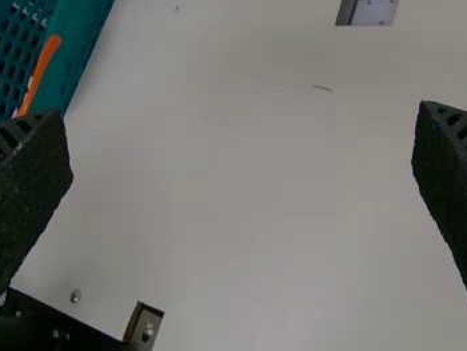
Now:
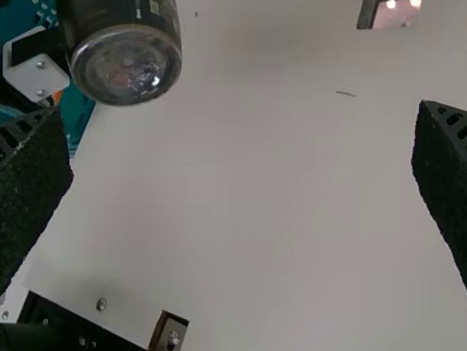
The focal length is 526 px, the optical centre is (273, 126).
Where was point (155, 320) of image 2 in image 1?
[130, 312]
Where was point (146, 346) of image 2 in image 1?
[120, 337]
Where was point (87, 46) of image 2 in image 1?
moved
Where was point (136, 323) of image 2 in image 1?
[111, 315]
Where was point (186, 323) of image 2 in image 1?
[161, 314]
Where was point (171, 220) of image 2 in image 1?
[148, 213]
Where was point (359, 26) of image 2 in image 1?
[338, 22]
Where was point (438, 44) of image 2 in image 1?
[415, 42]
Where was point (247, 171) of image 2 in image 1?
[225, 164]
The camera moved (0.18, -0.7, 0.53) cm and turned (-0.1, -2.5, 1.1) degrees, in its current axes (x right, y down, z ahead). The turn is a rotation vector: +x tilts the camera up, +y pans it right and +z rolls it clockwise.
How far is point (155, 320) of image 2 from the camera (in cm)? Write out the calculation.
Match in image 1: (130, 312)
Lens distortion: small
Without the rotation = (130, 312) rotated by (0.1, 2.5, -1.1) degrees = (158, 311)
Parallax in y = 311 - 320 = -9 px, too small to triangulate
Estimated depth: about 52.0 cm
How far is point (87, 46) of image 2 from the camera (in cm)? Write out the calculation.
Match in image 1: it moved, so can't triangulate
Estimated depth: about 27.8 cm
